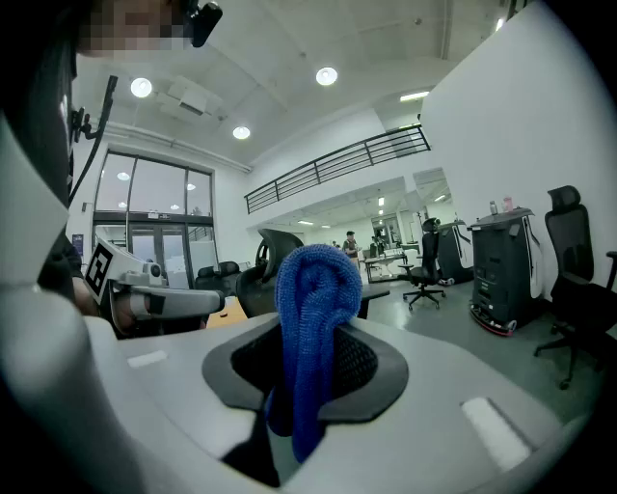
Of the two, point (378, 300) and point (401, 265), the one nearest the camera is point (401, 265).
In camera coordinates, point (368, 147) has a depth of 3.3 meters.
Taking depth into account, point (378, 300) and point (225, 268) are 2.5 meters apart.
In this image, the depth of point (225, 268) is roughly 1.7 meters.
